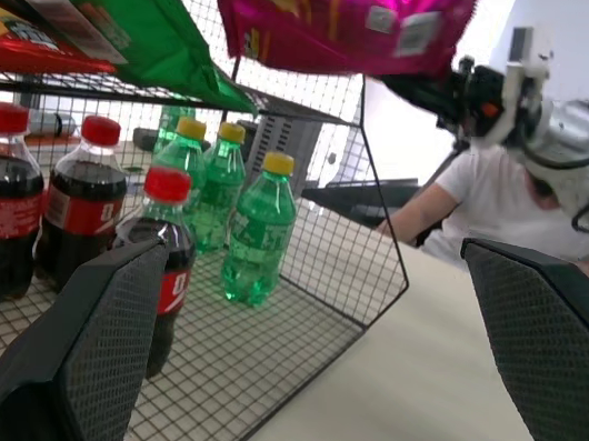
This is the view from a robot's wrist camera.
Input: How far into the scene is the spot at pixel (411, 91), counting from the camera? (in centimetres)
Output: The spot at pixel (411, 91) sits about 36.7cm away.
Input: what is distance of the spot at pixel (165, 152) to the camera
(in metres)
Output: It's roughly 0.428m from the lens.
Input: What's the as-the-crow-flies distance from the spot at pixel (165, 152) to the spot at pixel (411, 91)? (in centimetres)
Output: Just about 23.9cm.
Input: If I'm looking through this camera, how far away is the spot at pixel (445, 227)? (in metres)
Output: Estimated at 1.230m.
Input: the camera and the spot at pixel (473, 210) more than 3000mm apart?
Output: no
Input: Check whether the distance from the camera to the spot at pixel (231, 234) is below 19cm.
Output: no
